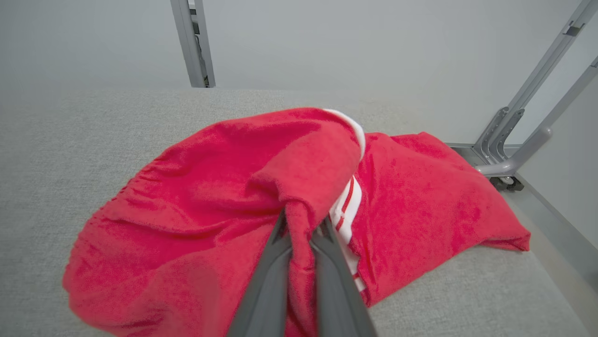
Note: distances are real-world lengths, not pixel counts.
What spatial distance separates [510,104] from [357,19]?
0.63 meters

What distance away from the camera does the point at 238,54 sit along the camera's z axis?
1.865 ft

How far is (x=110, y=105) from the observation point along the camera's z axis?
0.968 feet

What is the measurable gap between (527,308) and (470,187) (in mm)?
102

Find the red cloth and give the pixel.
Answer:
[224,187]

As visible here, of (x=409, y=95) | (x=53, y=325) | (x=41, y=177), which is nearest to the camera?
(x=53, y=325)

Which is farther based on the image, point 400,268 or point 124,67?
point 124,67

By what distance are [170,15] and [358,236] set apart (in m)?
0.60

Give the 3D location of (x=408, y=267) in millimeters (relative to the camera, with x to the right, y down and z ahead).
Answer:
(79, 71, 162)

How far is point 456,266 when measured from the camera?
0.18 m

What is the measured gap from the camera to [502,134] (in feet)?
2.65

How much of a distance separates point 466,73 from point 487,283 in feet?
2.28

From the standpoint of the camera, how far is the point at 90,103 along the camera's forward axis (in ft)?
0.97

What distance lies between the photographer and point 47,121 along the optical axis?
256 millimetres

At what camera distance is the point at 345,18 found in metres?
0.53

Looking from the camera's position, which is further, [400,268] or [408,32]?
[408,32]

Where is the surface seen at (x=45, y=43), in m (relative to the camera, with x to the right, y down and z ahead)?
(-0.572, -0.279, 0.484)

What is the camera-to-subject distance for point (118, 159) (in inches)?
8.66
